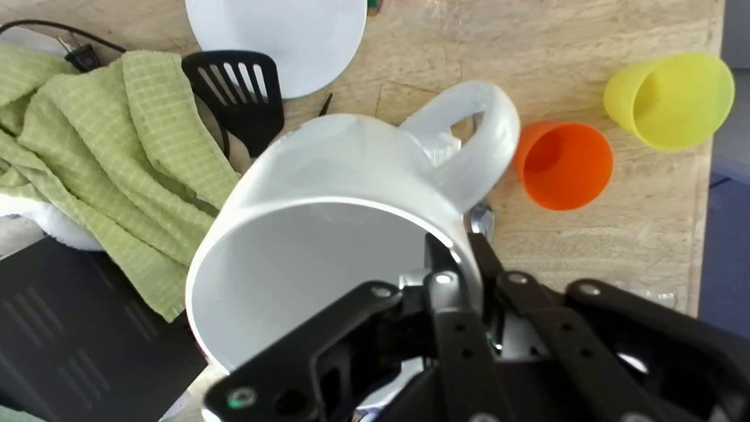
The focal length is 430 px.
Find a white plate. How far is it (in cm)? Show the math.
Position in the image: (306, 31)
Edges: (202, 49), (356, 49)
Apparent span = 356 - 202 = 154 px
True span ~ 15.2 cm
Depth = focal length * true span / apparent span = 430 * 15.2 / 154 = 42.4 cm
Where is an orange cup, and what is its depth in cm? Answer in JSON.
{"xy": [563, 162], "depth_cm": 43.6}
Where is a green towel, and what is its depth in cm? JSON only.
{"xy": [110, 153], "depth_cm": 41.0}
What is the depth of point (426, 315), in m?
0.12
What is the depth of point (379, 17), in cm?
41.2
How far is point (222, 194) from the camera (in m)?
0.45
